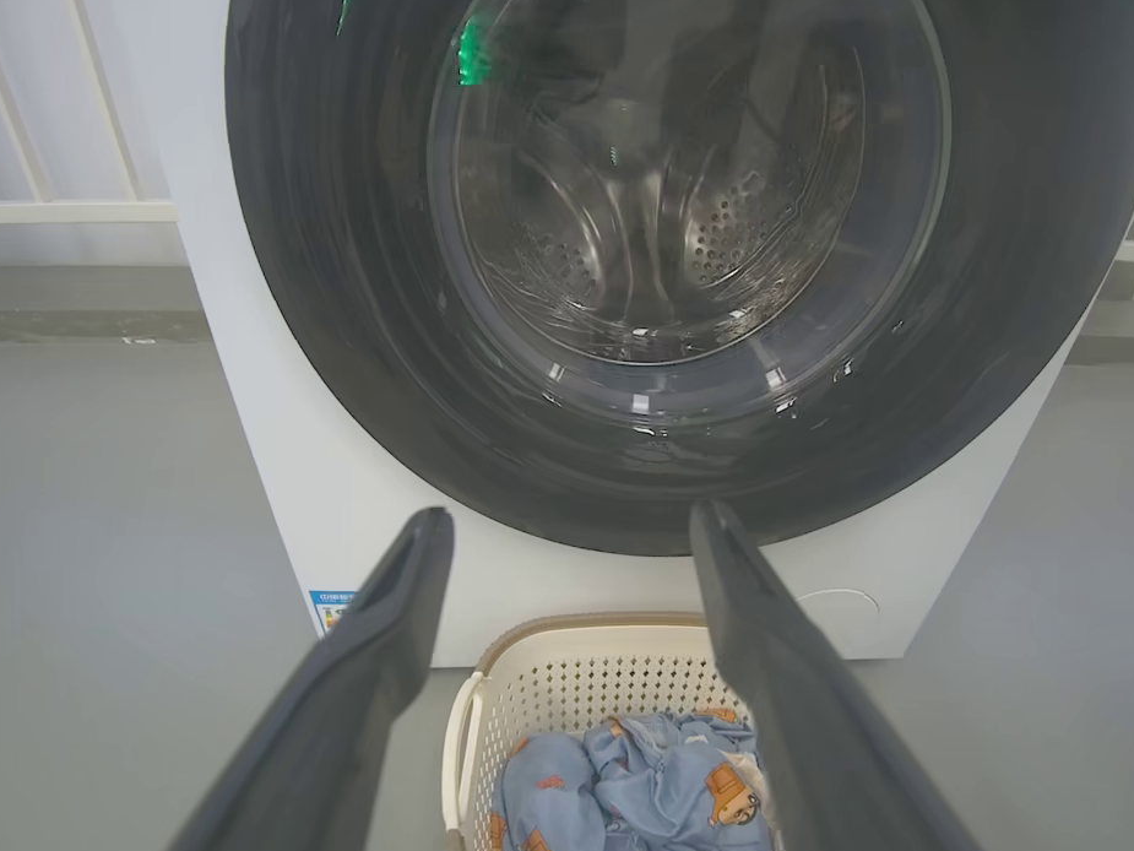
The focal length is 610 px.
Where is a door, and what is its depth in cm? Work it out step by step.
Pixel: (345, 231)
Endpoints: (262, 270), (1105, 270)
Size in pixels = 1105 − 262 = 843 px
True size ≈ 45.2 cm
Depth = focal length × true size / size in pixels = 610 × 45.2 / 843 = 32.7 cm
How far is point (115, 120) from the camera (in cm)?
95.4
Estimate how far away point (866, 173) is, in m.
0.366
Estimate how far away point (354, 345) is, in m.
0.354
